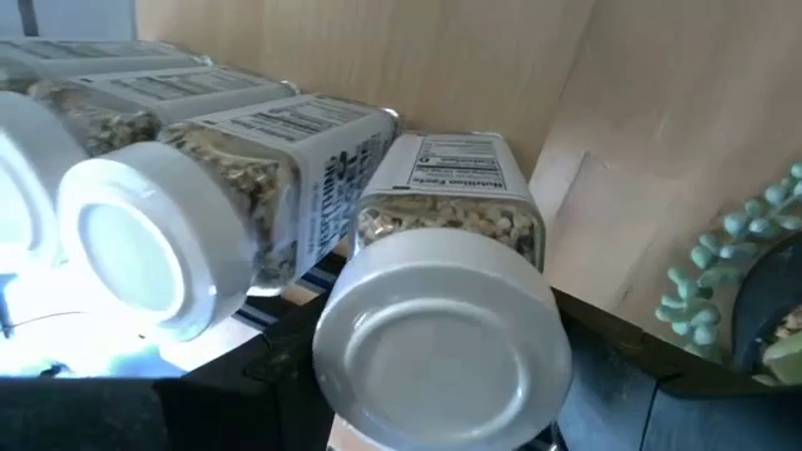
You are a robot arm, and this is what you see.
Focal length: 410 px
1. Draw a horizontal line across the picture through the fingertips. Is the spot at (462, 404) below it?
Yes.
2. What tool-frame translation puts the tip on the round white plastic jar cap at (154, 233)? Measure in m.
Left: 0.060 m, then up: 0.027 m, then back: 0.021 m.
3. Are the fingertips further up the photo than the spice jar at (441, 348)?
Yes.
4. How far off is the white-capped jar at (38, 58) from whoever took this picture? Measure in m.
0.125 m.
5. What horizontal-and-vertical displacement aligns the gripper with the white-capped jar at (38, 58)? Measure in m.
Left: 0.124 m, then up: 0.062 m.
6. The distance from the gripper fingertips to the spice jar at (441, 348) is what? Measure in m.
0.042 m.
